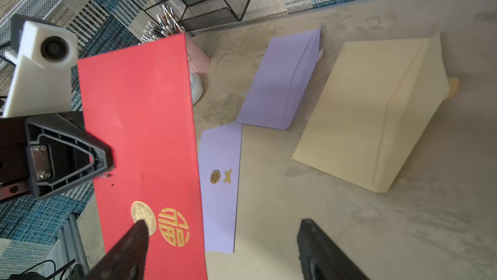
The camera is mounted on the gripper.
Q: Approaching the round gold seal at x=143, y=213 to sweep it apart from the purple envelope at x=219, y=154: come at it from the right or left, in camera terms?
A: right
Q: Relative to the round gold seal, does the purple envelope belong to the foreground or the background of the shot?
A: the background
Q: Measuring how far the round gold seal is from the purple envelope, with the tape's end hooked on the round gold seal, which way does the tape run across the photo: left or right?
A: right
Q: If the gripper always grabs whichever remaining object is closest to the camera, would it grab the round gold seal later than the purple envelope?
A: no
